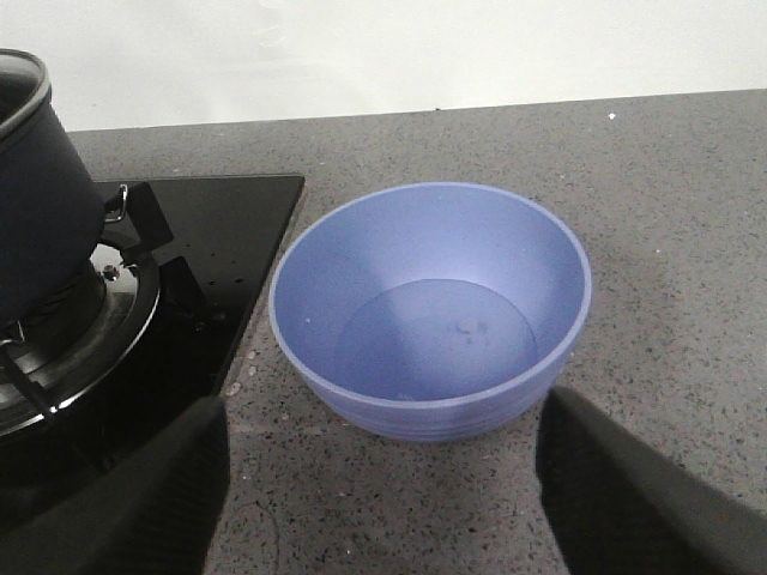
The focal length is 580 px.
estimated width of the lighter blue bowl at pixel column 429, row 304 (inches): 5
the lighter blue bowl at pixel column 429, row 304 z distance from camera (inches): 13
